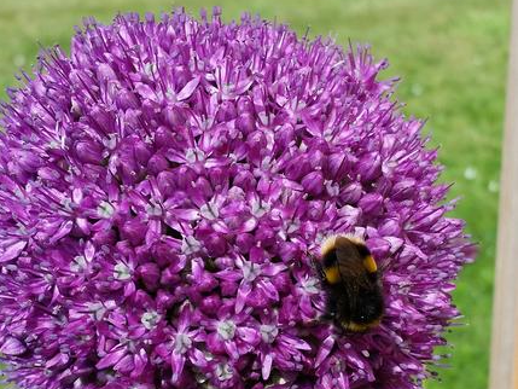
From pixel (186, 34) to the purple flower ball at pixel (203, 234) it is 0.049 meters.
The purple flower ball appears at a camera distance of 0.252 meters.
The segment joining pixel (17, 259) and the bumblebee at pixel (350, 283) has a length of 0.065 meters.
